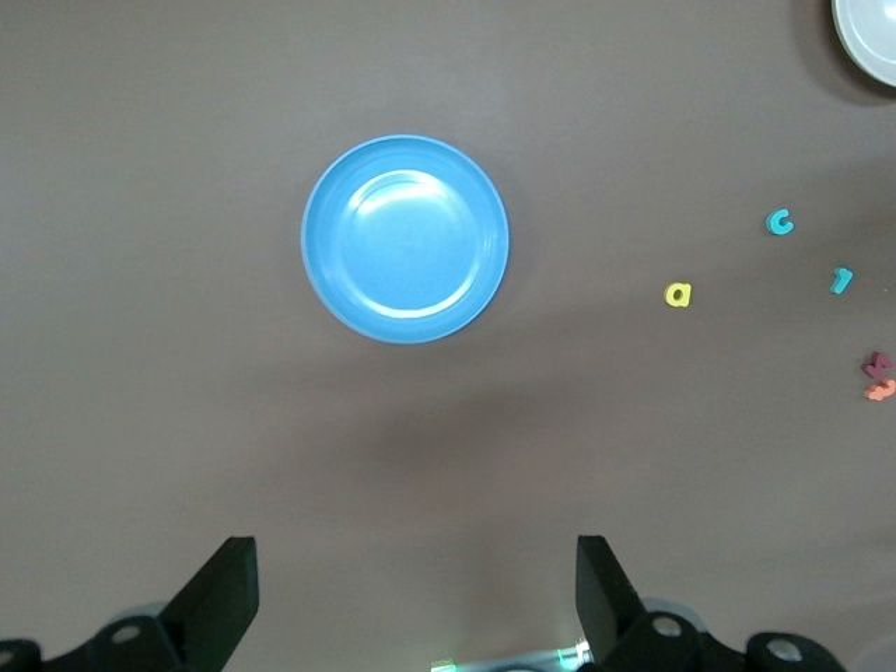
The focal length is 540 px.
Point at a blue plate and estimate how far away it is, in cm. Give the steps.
Pixel: (406, 238)
Edges: (404, 136), (404, 343)
Apparent size = 343 - 136 = 207 px
Actual size ≈ 19.8 cm
Distance from the camera = focal length · actual size / apparent size = 540 · 19.8 / 207 = 51.7 cm
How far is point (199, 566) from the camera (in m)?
0.611
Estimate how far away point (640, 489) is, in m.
0.615
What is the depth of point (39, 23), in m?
0.486
